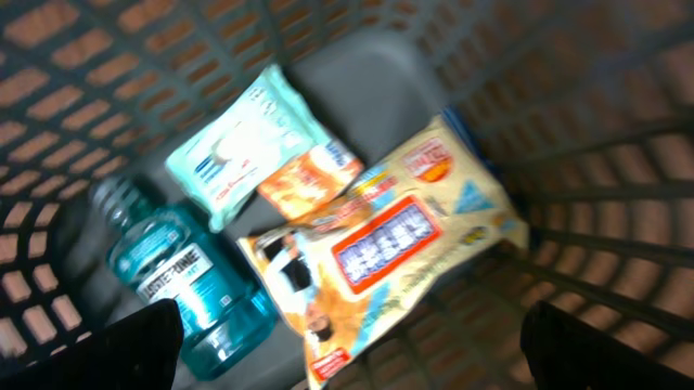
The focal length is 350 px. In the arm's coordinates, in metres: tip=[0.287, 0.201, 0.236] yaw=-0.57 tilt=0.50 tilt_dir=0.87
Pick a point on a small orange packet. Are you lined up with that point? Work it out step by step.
Small orange packet: pixel (307, 183)
Spot straight below the gripper: (330, 250)
Offset right in the image ≈ -0.018 m
Offset up in the image ≈ 0.051 m
Image right, in the arm's axes = (cos(yaw), sin(yaw)) = (cos(-0.57), sin(-0.57)) = (0.842, -0.540)
Image up, in the arm's axes = (-sin(yaw), cos(yaw)) = (0.540, 0.842)
Move = offset right × image right + offset up × image up = -0.018 × (0.842, -0.540) + 0.051 × (0.540, 0.842) = (0.012, 0.053) m
Target = tip + move = (0.287, 0.201) + (0.012, 0.053) = (0.299, 0.254) m
Distance to move = √(0.012² + 0.053²) = 0.054 m
Lined up (within 0.02 m)? 0.054 ≥ 0.02, so no
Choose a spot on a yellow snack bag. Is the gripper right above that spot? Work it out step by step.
Yellow snack bag: pixel (350, 264)
Spot straight below the gripper: (330, 250)
Offset right in the image ≈ 0.015 m
Offset up in the image ≈ -0.011 m
Image right, in the arm's axes = (cos(yaw), sin(yaw)) = (cos(-0.57), sin(-0.57)) = (0.842, -0.540)
Image up, in the arm's axes = (-sin(yaw), cos(yaw)) = (0.540, 0.842)
Move = offset right × image right + offset up × image up = 0.015 × (0.842, -0.540) + (-0.011) × (0.540, 0.842) = (0.007, -0.017) m
Target = tip + move = (0.287, 0.201) + (0.007, -0.017) = (0.294, 0.184) m
Distance to move = √(0.007² + (-0.017)²) = 0.018 m
Lined up (within 0.02 m)? 0.018 < 0.02, so yes
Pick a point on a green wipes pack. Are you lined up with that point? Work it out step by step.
Green wipes pack: pixel (266, 130)
Spot straight below the gripper: (330, 250)
Offset right in the image ≈ -0.051 m
Offset up in the image ≈ 0.090 m
Image right, in the arm's axes = (cos(yaw), sin(yaw)) = (cos(-0.57), sin(-0.57)) = (0.842, -0.540)
Image up, in the arm's axes = (-sin(yaw), cos(yaw)) = (0.540, 0.842)
Move = offset right × image right + offset up × image up = -0.051 × (0.842, -0.540) + 0.090 × (0.540, 0.842) = (0.006, 0.103) m
Target = tip + move = (0.287, 0.201) + (0.006, 0.103) = (0.293, 0.304) m
Distance to move = √(0.006² + 0.103²) = 0.103 m
Lined up (within 0.02 m)? 0.103 ≥ 0.02, so no
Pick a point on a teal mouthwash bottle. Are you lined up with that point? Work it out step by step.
Teal mouthwash bottle: pixel (167, 260)
Spot straight below the gripper: (330, 250)
Offset right in the image ≈ -0.124 m
Offset up in the image ≈ -0.011 m
Image right, in the arm's axes = (cos(yaw), sin(yaw)) = (cos(-0.57), sin(-0.57)) = (0.842, -0.540)
Image up, in the arm's axes = (-sin(yaw), cos(yaw)) = (0.540, 0.842)
Move = offset right × image right + offset up × image up = -0.124 × (0.842, -0.540) + (-0.011) × (0.540, 0.842) = (-0.110, 0.058) m
Target = tip + move = (0.287, 0.201) + (-0.110, 0.058) = (0.177, 0.259) m
Distance to move = √((-0.110)² + 0.058²) = 0.124 m
Lined up (within 0.02 m)? 0.124 ≥ 0.02, so no
